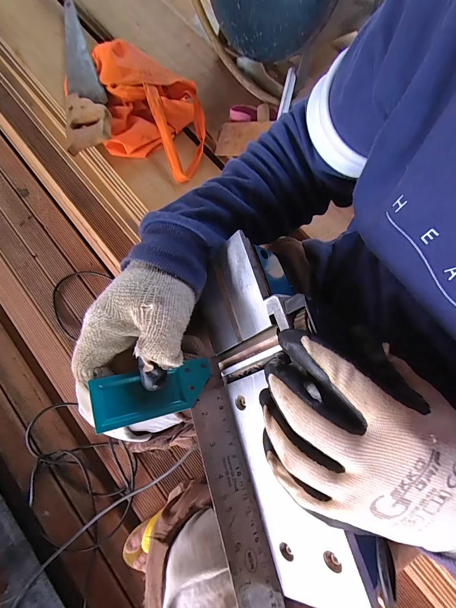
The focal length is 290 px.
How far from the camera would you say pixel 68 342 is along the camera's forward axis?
0.756 meters

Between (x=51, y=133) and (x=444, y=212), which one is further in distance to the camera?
(x=51, y=133)

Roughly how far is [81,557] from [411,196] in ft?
2.793

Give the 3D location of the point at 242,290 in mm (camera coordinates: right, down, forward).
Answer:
(12, -10, 245)

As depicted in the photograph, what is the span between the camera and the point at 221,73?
793 mm

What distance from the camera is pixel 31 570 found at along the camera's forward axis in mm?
524

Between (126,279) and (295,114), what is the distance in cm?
24.3

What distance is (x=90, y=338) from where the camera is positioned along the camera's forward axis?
0.215 meters

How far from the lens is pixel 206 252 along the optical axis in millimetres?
264

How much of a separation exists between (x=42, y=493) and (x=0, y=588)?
0.165m

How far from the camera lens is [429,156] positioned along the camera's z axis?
0.617 feet

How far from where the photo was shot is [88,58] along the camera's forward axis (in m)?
0.709

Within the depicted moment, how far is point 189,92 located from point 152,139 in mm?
140

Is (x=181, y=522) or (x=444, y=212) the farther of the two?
(x=181, y=522)

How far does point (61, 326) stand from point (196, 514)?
2.288 feet

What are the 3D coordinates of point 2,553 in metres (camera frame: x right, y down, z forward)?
(-0.468, 0.517, 0.534)

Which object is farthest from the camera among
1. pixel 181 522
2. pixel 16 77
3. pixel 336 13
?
pixel 16 77

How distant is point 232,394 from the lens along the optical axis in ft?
0.821

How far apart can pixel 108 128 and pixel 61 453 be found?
28.46 inches

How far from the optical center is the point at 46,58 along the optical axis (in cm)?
77.1

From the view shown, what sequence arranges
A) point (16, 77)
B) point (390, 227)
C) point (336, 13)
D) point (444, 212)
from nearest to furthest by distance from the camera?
point (444, 212) < point (390, 227) < point (336, 13) < point (16, 77)

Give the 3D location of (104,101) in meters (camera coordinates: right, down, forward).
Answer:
(-0.259, -0.416, 0.631)

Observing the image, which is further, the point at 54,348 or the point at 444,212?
the point at 54,348
